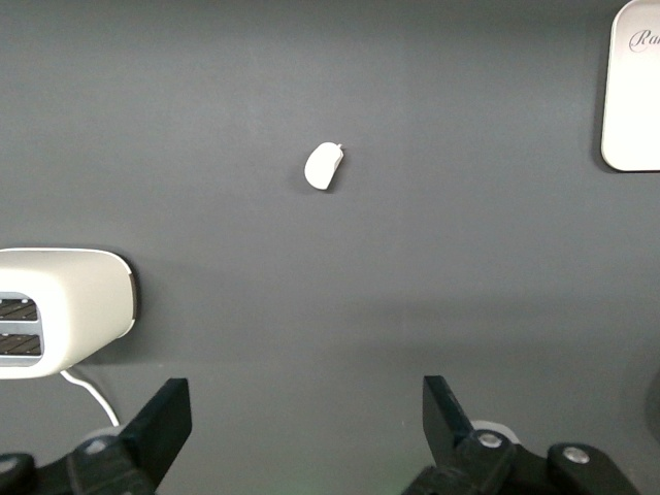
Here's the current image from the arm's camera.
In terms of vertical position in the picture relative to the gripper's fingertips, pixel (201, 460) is further down.
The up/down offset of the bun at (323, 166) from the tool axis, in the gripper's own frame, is 0.144 meters up.
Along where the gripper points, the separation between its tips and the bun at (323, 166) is 0.392 meters.
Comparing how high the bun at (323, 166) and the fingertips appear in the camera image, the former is higher.
